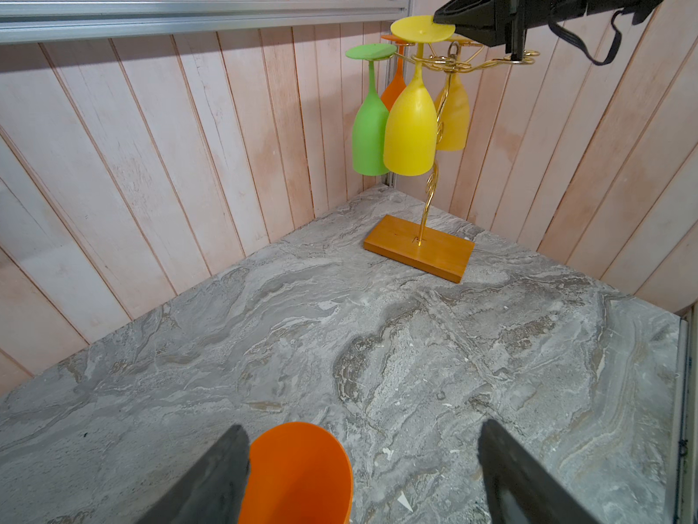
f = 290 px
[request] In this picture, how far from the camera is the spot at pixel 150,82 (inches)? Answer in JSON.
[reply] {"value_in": 17.1}
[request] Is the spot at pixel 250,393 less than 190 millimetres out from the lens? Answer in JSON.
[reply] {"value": false}
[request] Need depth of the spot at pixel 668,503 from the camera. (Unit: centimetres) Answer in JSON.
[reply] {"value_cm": 30.9}
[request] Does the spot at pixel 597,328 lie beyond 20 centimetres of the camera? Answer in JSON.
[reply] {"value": true}
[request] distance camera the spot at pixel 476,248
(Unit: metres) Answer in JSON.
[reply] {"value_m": 0.645}
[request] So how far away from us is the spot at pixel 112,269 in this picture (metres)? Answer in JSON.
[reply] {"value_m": 0.486}
